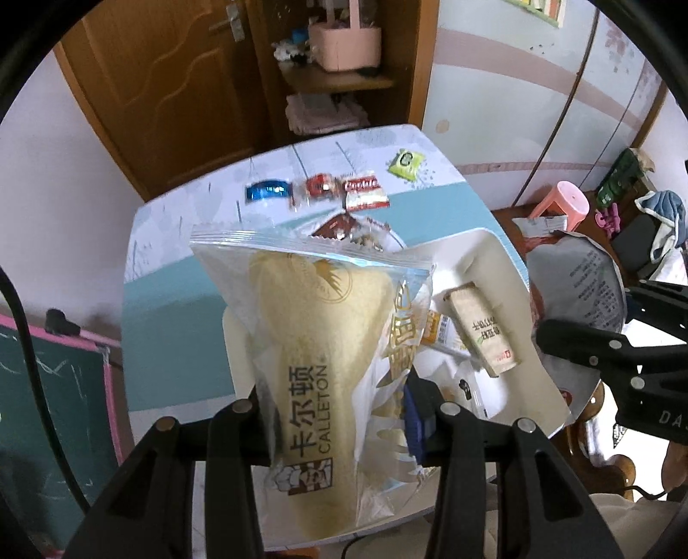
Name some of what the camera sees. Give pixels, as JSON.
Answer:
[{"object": "clear cake bag", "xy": [318, 344]}]

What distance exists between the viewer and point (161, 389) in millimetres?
295

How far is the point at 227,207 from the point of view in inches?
16.51

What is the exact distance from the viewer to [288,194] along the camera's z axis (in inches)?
16.30

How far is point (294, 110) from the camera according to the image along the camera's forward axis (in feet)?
2.877

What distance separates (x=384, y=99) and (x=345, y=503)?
93.4cm

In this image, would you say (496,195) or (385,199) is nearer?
(385,199)

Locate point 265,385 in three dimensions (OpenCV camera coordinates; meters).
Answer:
(-0.023, 0.028, 0.075)

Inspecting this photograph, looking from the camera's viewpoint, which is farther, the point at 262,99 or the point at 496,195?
the point at 496,195

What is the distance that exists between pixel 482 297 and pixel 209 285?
15.19 inches

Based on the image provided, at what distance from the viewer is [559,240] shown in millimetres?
99

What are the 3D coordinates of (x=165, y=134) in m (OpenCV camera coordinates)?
(-0.864, -0.770, 0.910)

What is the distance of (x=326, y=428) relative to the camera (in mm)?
69

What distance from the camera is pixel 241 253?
3.28 inches

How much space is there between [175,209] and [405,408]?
533 mm

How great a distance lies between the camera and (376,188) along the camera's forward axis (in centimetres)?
40.1

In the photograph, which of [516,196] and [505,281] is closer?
[505,281]

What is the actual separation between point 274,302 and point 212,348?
29.5 centimetres
